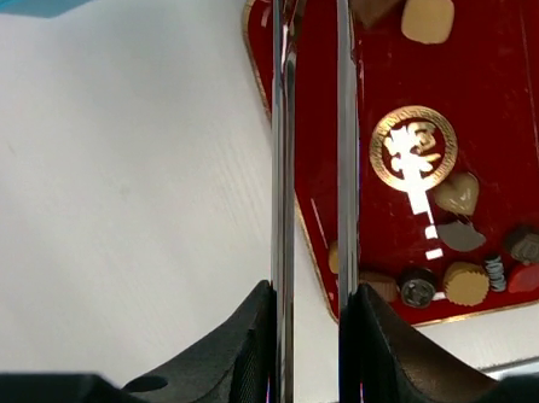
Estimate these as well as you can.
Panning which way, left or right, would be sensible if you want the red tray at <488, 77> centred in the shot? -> right
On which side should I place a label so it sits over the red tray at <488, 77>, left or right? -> right
